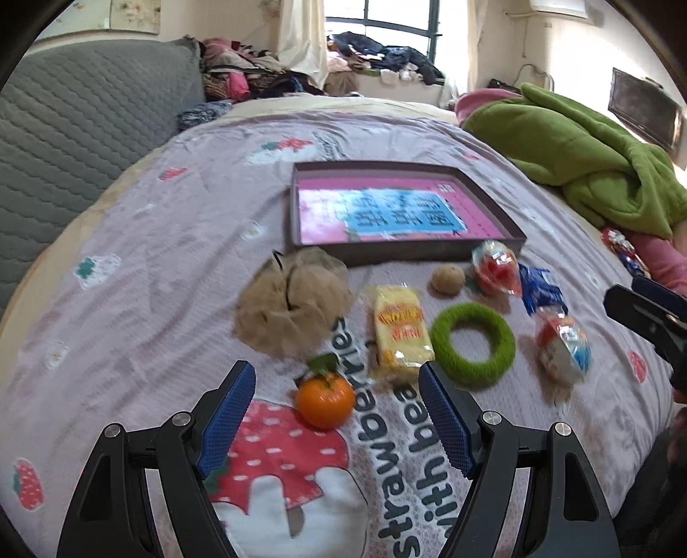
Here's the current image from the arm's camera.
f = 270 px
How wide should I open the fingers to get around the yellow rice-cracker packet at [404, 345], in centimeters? Somewhere near 3.9 cm.
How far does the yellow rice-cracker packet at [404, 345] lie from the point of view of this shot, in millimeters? Roughly 182 mm.
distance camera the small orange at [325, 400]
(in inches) About 6.1 in from the camera.
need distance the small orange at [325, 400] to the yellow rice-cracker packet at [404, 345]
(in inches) Roughly 2.7 in in a straight line.
